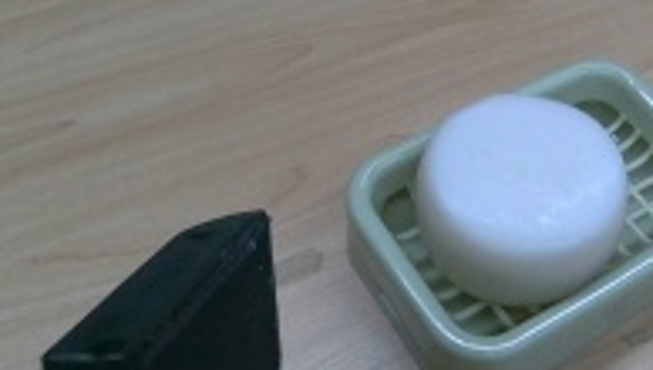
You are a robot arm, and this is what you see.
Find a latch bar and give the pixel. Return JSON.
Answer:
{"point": null}
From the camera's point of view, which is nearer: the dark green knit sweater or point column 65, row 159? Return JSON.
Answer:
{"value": null}
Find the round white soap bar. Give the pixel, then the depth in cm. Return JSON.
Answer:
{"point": [520, 196], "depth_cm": 20.6}
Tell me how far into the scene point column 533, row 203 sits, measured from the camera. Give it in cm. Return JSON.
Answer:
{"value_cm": 20.5}
